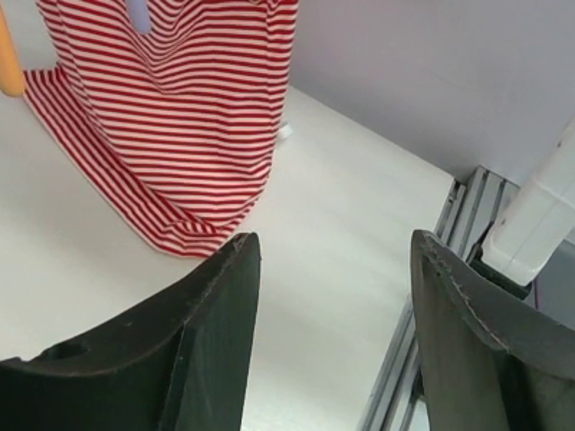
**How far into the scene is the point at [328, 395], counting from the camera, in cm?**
Around 57.7cm.

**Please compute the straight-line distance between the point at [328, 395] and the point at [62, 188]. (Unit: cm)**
Roughly 36.4cm in a straight line.

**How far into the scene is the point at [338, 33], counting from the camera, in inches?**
It's 32.1in away.

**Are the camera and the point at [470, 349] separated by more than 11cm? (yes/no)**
no

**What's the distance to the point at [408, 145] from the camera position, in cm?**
88.5cm, roughly.

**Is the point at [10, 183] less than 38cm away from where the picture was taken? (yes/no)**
no

